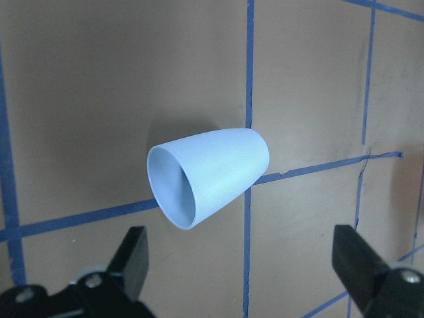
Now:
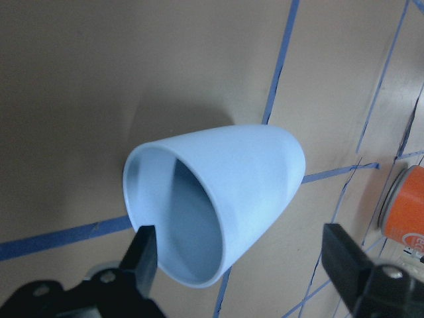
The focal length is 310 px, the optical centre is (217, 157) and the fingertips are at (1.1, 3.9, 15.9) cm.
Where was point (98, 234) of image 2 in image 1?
[138, 210]
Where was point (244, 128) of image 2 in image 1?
[219, 132]
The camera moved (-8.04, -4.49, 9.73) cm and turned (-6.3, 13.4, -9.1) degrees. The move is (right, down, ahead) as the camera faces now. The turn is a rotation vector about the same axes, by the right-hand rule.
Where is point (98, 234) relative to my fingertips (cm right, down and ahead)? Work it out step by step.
Match in image 1: (138, 210)
Lens distortion: small
Corrected for the turn = (138, 210) rotated by (6.3, -13.4, 9.1) degrees = (50, 159)
Shift in y = 159 − 234 = -75 px
Pixels from centre = 159 − 157 = 2 px
Depth = (focal length × move down − pixels from centre × move ahead) / shift = (310 × (-4.49) − 2 × 9.73) / (-75) = (-1391.9 − 19.46) / (-75) = -1411.36 / (-75) = 18.8 cm
Right of the camera = (x − centre x) × depth / focal length = (98 − 217) × 18.8 / 310 = -7.2 cm
Down from the camera = (y − centre y) × depth / focal length = (234 − 157) × 18.8 / 310 = 4.7 cm
From the fingertips = (right, down, depth) − fingertips = (-7.2, 4.7, 18.8) − (1.1, 3.9, 15.9) = (-8.3, 0.8, 2.9) cm
Between the fingers? no
